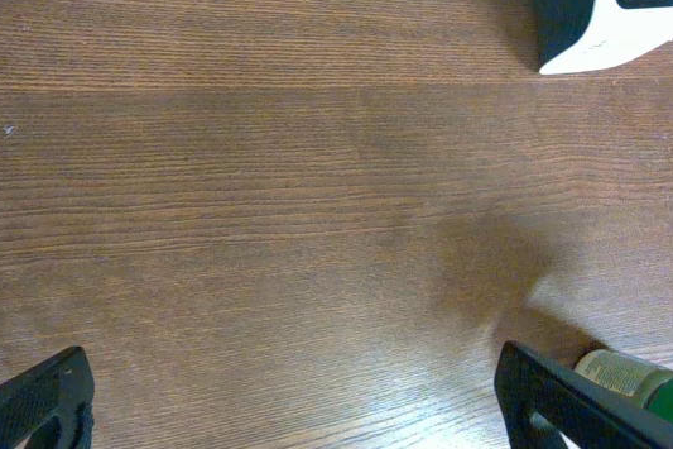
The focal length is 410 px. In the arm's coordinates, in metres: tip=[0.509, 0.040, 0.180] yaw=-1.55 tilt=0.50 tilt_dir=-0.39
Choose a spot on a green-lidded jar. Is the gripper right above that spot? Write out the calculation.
Green-lidded jar: pixel (662, 391)
Going straight down, the gripper lands at: (234, 272)
Offset right in the picture ≈ 0.285 m
Offset up in the picture ≈ -0.080 m
Picture right, in the arm's axes = (cos(yaw), sin(yaw)) = (cos(-1.55), sin(-1.55)) = (0.021, -1.000)
Picture up, in the arm's axes = (-sin(yaw), cos(yaw)) = (1.000, 0.021)
Move = offset right × picture right + offset up × picture up = 0.285 × (0.021, -1.000) + (-0.080) × (1.000, 0.021) = (-0.074, -0.287) m
New position = tip + move = (0.509, 0.040) + (-0.074, -0.287) = (0.435, -0.247) m
Length of the move = √((-0.074)² + (-0.287)²) = 0.296 m
Lined up (within 0.02 m)? 0.296 ≥ 0.02, so no
